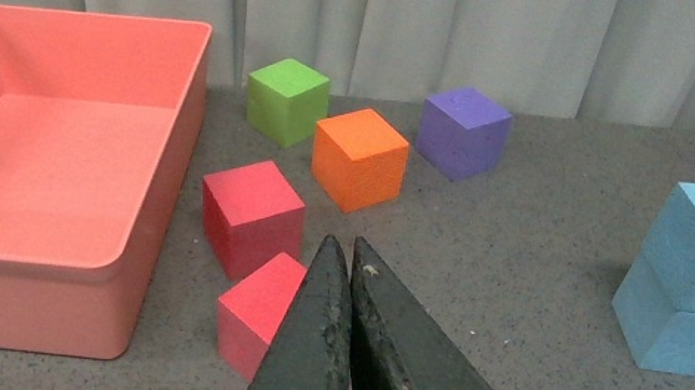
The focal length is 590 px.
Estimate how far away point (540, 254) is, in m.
0.490
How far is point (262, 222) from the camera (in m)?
0.417
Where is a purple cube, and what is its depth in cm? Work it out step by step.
Position in the image: (465, 127)
Edges: (423, 108), (497, 157)
Size in the image = √((497 - 423)² + (157 - 108)²) = 89 px
Real size ≈ 8.5 cm
Depth = focal length · real size / size in the image = 590 · 8.5 / 89 = 56.3 cm
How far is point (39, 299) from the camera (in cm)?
33.7
